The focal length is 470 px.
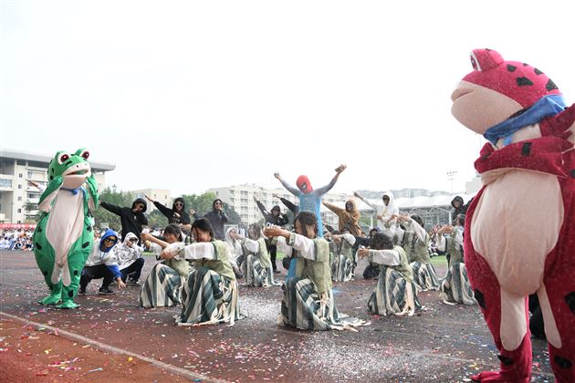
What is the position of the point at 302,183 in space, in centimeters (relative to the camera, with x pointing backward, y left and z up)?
(-930, -30, 16)

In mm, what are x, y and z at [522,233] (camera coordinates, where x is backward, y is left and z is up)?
(-2861, -1445, -261)

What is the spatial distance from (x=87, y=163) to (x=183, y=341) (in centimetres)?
394

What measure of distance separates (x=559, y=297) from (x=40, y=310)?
24.4ft

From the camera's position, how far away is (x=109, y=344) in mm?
5207

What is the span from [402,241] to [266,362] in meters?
7.32

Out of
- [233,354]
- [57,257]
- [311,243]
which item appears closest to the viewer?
[233,354]

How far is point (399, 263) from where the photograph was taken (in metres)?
6.95

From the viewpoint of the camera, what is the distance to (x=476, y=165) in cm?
326

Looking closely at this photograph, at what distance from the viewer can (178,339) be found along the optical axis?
543cm

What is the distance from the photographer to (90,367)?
423cm

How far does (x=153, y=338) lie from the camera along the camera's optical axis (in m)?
5.50

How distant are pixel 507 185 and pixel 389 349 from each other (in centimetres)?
241

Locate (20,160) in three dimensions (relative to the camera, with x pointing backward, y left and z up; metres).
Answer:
(-76.00, 43.60, 5.14)

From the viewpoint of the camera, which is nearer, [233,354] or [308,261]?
[233,354]

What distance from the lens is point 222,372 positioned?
404 centimetres

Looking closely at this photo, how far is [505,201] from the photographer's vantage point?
2.97 m

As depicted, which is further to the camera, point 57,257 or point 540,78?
point 57,257

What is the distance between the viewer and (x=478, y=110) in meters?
3.32

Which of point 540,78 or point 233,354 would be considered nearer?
point 540,78

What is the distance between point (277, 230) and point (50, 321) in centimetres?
379

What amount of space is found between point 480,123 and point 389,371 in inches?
86.1

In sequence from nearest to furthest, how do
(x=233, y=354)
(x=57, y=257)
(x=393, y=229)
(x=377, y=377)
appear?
1. (x=377, y=377)
2. (x=233, y=354)
3. (x=57, y=257)
4. (x=393, y=229)
